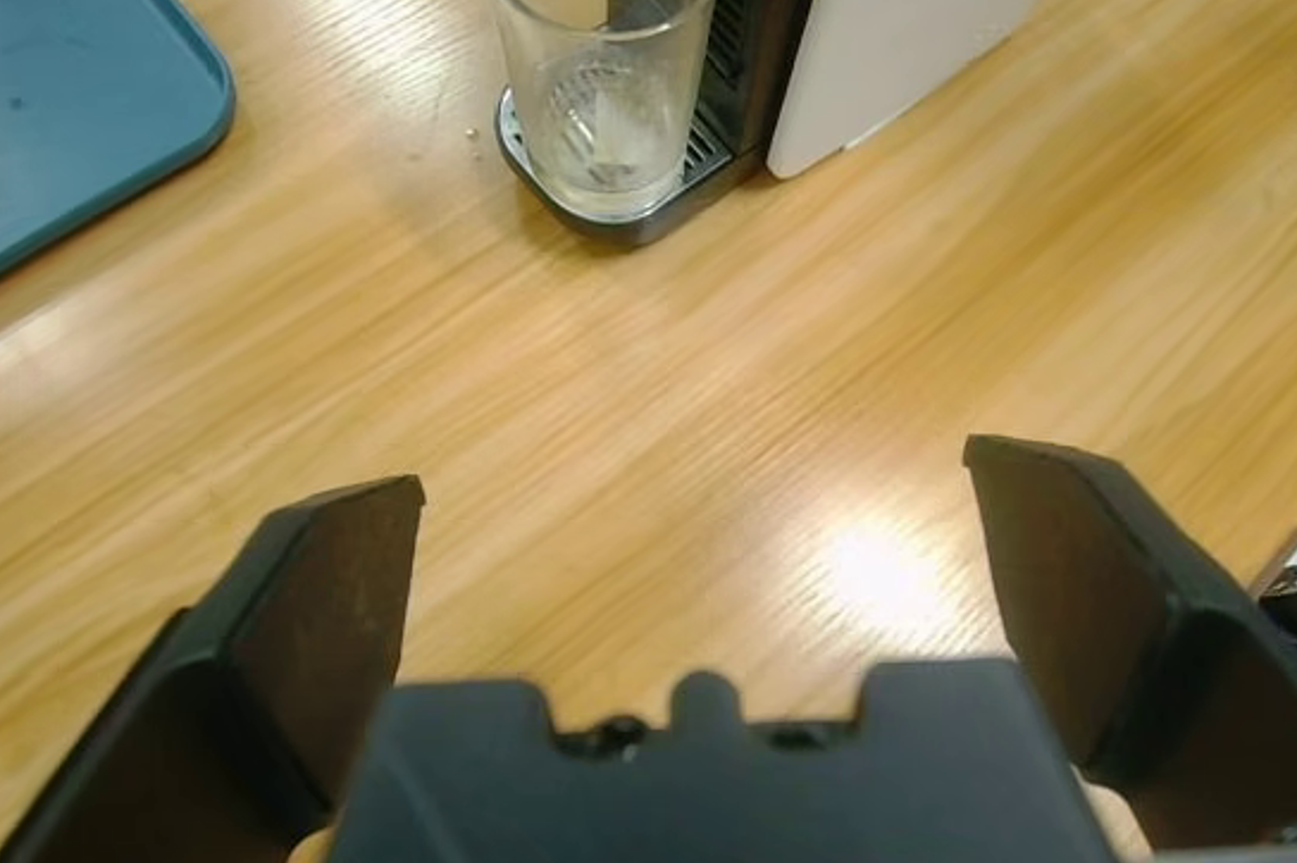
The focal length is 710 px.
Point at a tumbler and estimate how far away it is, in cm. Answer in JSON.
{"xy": [604, 44], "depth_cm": 21.0}
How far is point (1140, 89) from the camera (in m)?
0.368
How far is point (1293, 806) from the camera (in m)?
0.064
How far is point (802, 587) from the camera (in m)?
0.287
